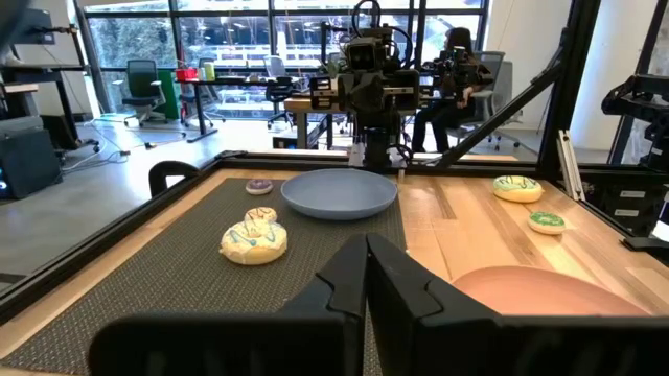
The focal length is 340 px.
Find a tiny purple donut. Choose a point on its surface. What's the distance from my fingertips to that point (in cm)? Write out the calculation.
Where the fingertips would meet: at (368, 251), depth ≈ 11.0 cm
Tiny purple donut: at (258, 186), depth ≈ 66.6 cm
Forward = object depth − fingertip depth = 66.6 − 11.0 = 55.6 cm
Right of the fingertips ≈ -16.4 cm
Down from the fingertips ≈ -2.9 cm
Straight-line distance = √(forward² + right² + down²) = √(55.6² + (-16.4)² + (-2.9)²) = 58.0 cm
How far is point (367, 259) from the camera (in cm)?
8.6
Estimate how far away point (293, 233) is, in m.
0.499
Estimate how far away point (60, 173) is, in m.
3.352
